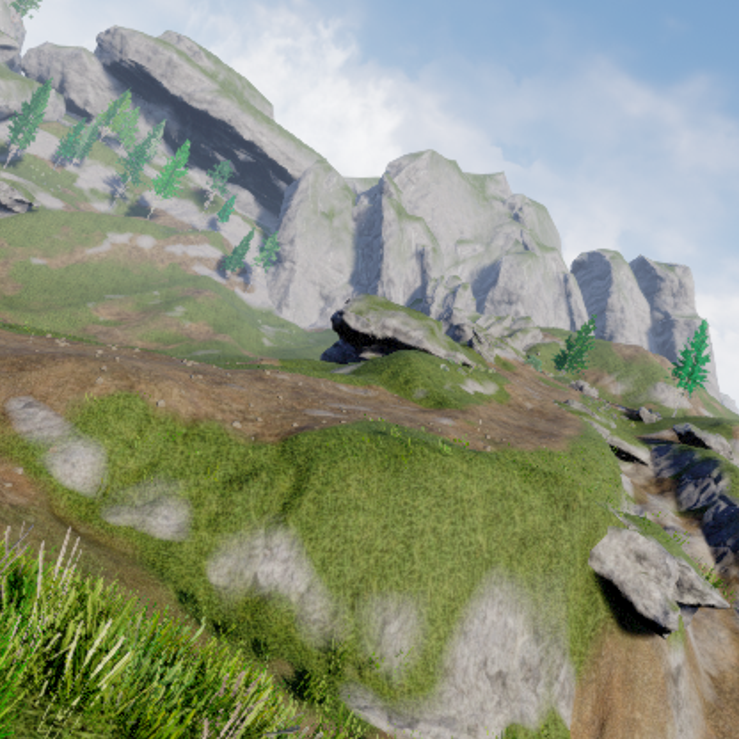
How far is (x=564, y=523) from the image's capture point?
2035cm

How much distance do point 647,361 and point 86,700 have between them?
8287 centimetres

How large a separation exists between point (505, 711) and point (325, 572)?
644 cm

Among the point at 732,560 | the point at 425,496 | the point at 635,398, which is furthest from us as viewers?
the point at 635,398

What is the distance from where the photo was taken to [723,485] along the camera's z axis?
121 feet

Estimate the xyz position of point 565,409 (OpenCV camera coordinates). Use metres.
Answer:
(15.15, 2.87, 43.53)

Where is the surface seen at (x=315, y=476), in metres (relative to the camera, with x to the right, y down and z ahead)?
(-1.73, 3.42, 19.48)

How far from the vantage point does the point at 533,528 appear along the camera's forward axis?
20.1 meters

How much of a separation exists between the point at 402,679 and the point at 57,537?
971cm

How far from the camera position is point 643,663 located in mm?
19407

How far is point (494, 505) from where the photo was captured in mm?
20117

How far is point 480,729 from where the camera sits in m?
16.8

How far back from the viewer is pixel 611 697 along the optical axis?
18892 millimetres

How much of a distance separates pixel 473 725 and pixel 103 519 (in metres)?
11.6

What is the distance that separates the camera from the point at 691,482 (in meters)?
38.8

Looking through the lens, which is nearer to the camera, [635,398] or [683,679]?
[683,679]

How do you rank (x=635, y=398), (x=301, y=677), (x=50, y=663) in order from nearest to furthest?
(x=50, y=663) < (x=301, y=677) < (x=635, y=398)

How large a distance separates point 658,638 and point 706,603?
2.34 metres

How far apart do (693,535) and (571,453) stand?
32.4 ft

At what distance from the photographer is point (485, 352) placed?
5804 cm

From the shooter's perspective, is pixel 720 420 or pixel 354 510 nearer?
pixel 354 510

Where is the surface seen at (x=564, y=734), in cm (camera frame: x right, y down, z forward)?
(586, 1070, 1810)

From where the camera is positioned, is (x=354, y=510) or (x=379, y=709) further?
(x=354, y=510)
